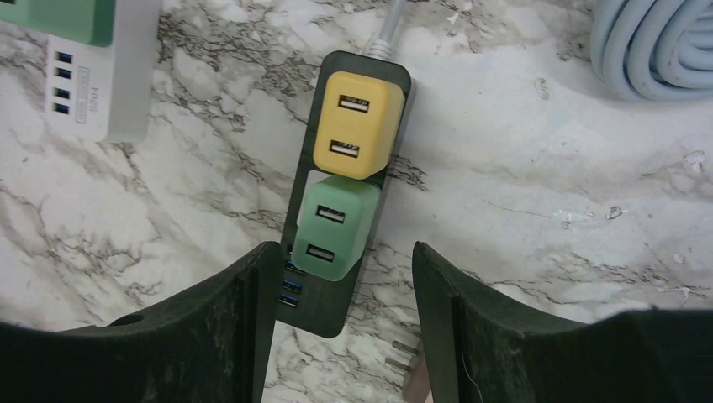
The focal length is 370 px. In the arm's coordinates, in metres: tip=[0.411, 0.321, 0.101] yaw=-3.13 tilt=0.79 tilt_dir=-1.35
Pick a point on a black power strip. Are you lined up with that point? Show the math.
Black power strip: at (313, 310)
Where the gripper would land, going straight down: (349, 246)
Gap right in the image ≈ -0.035 m
Gap up in the image ≈ -0.051 m
Image right, in the arm's axes = (cos(yaw), sin(yaw)) = (cos(-3.13), sin(-3.13)) = (-1.000, -0.012)
Image up, in the arm's axes = (-sin(yaw), cos(yaw)) = (0.012, -1.000)
Move = gap right × image right + gap up × image up = -0.035 × (-1.000, -0.012) + (-0.051) × (0.012, -1.000) = (0.034, 0.051) m
Goal = tip + move = (0.411, 0.321) + (0.034, 0.051) = (0.445, 0.372) m
Length of the move = √(0.034² + 0.051²) = 0.061 m
Lined up (within 0.02 m)? 0.061 ≥ 0.02, so no
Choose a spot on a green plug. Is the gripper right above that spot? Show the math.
Green plug: at (342, 197)
Where the gripper would land, going straight down: (349, 246)
Gap right in the image ≈ -0.002 m
Gap up in the image ≈ 0.021 m
Image right, in the arm's axes = (cos(yaw), sin(yaw)) = (cos(-3.13), sin(-3.13)) = (-1.000, -0.012)
Image up, in the arm's axes = (-sin(yaw), cos(yaw)) = (0.012, -1.000)
Move = gap right × image right + gap up × image up = -0.002 × (-1.000, -0.012) + 0.021 × (0.012, -1.000) = (0.002, -0.021) m
Goal = tip + move = (0.411, 0.321) + (0.002, -0.021) = (0.413, 0.300) m
Length of the move = √(0.002² + (-0.021)²) = 0.021 m
Lined up (within 0.02 m)? 0.021 ≥ 0.02, so no
